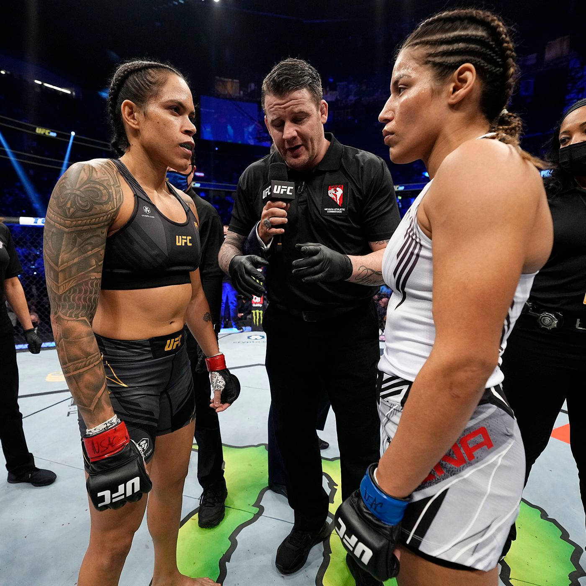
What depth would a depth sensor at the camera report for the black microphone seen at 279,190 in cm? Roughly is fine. 101 cm
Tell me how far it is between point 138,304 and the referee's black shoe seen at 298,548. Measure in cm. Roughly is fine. 82 cm
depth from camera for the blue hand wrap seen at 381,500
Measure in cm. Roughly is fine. 59 cm
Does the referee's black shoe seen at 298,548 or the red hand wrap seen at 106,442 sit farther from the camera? The referee's black shoe
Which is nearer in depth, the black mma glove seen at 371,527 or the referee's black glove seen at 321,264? The black mma glove
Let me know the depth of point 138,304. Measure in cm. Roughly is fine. 91 cm
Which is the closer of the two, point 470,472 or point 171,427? Point 470,472
